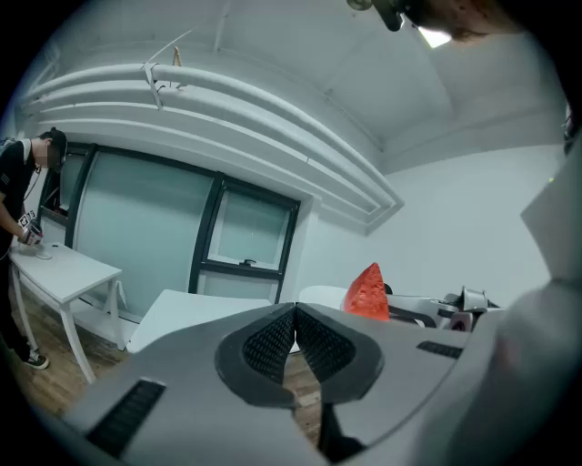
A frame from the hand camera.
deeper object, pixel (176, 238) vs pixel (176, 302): pixel (176, 238)
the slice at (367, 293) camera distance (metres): 0.123
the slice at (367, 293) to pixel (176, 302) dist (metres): 0.986
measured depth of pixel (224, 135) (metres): 0.918
